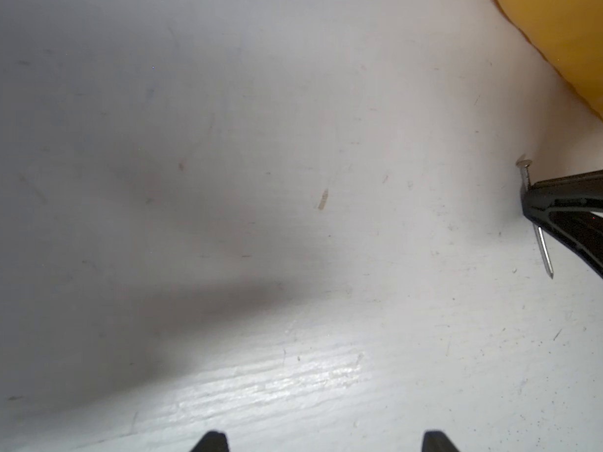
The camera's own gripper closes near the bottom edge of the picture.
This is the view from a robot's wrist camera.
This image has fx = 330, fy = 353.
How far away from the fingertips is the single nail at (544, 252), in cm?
17 centimetres
